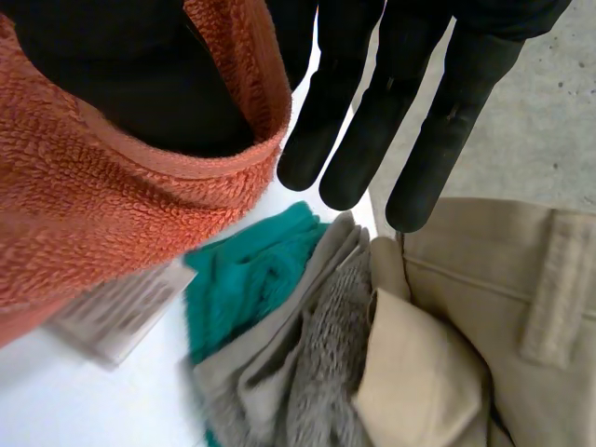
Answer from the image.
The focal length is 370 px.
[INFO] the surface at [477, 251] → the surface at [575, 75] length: 42.5 cm.
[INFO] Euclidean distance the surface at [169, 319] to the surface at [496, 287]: 15.9 cm.
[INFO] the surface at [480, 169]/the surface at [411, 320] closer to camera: The surface at [411, 320].
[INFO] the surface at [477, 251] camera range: 15.7 cm.
